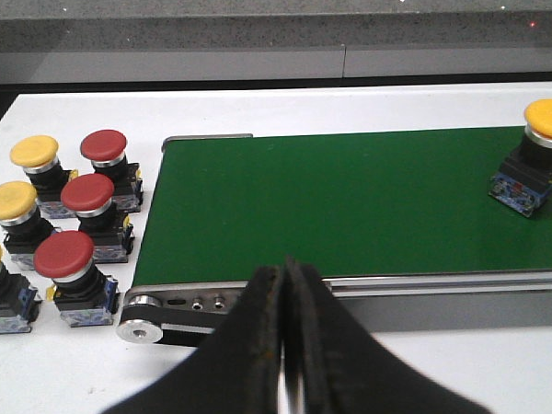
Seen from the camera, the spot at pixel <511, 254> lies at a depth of 300 millimeters.
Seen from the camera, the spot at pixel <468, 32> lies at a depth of 518 millimeters.
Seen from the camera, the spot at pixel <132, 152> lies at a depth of 496 millimeters.
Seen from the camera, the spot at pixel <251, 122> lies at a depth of 527 millimeters.
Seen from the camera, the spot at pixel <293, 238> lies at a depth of 316 millimeters.
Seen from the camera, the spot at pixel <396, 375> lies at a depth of 67 millimeters.
